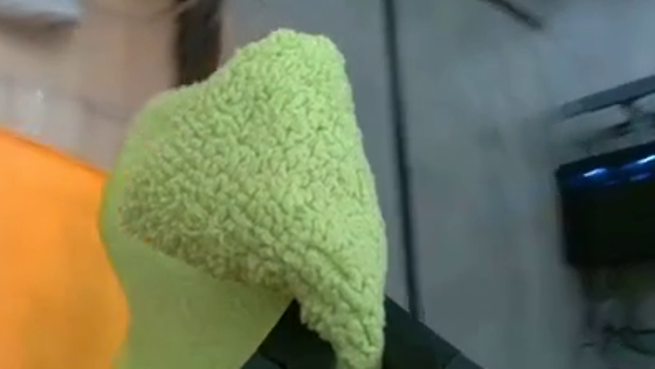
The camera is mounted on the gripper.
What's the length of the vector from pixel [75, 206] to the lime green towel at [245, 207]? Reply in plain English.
The lime green towel at [245, 207] lies at a distance from pixel [75, 206] of about 14.2 centimetres.
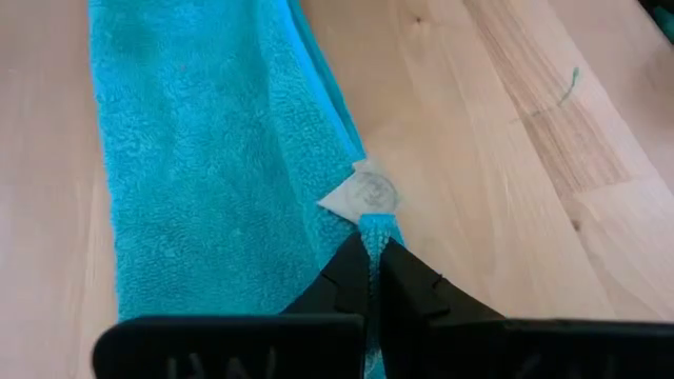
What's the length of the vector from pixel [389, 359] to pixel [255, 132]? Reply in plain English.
Pixel [255, 132] lies at a distance from pixel [389, 359] of about 13.4 centimetres.
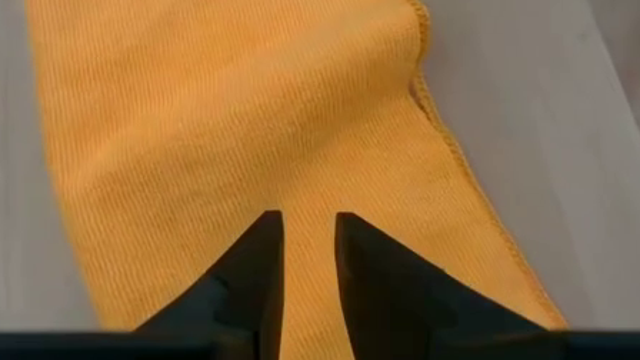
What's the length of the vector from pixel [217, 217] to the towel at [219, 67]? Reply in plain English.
The towel at [219, 67] lies at a distance from pixel [217, 217] of about 6.7 centimetres.
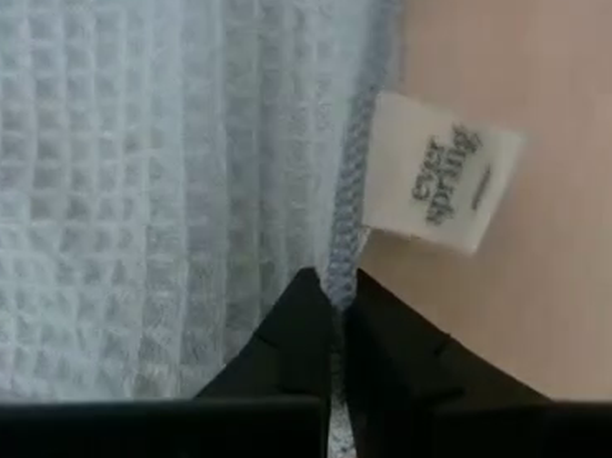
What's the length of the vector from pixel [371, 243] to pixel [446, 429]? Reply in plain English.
Pixel [446, 429] lies at a distance from pixel [371, 243] of about 6.4 centimetres.
